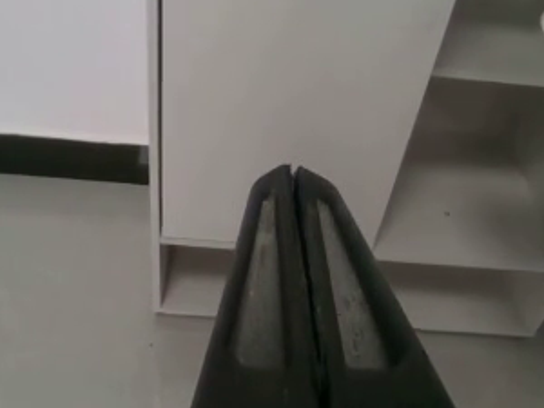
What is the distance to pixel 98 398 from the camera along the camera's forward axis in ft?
2.391

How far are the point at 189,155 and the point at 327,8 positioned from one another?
0.212 metres

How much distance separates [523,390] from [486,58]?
1.506 ft

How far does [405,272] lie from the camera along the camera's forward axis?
0.915 meters

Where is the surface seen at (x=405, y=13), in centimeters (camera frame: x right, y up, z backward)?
(12.2, 17.6, -55.4)

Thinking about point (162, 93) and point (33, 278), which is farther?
point (33, 278)

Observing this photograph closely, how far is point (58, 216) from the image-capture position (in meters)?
0.930

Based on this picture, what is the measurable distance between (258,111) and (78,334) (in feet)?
1.348

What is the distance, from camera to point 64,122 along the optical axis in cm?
94.1

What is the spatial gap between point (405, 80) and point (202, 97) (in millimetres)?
205

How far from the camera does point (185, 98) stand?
0.594 metres

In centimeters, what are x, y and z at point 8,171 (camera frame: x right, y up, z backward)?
(-45.2, 5.5, -98.1)

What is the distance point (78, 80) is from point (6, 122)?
149 millimetres

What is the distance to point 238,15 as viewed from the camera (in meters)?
0.542

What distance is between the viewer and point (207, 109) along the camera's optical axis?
1.983 ft

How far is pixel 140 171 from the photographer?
0.995 meters

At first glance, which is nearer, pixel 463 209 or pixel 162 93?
pixel 162 93

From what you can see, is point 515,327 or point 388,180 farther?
point 515,327

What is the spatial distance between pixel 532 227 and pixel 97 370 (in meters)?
0.622

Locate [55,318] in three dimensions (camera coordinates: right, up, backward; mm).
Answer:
(-303, -160, -801)

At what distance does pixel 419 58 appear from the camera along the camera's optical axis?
0.587 meters
